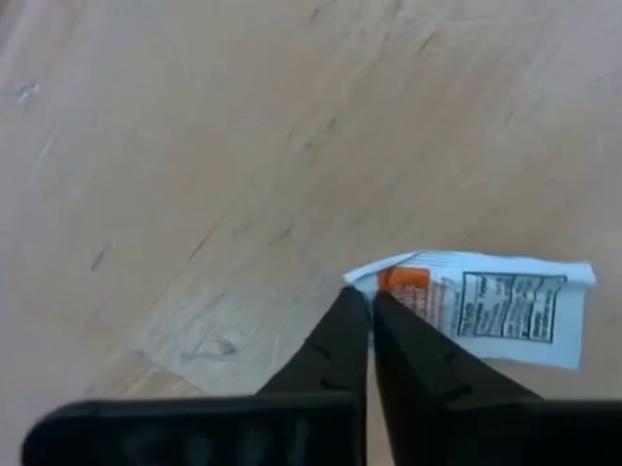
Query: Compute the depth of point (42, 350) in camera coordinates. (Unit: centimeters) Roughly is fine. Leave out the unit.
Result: 11
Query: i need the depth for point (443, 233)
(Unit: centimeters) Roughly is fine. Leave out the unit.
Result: 9
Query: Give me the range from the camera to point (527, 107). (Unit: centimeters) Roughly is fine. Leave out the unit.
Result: 8
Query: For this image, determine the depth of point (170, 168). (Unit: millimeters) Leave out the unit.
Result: 90
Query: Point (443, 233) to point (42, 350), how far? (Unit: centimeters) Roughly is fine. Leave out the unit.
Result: 10
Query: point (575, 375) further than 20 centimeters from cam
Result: No.
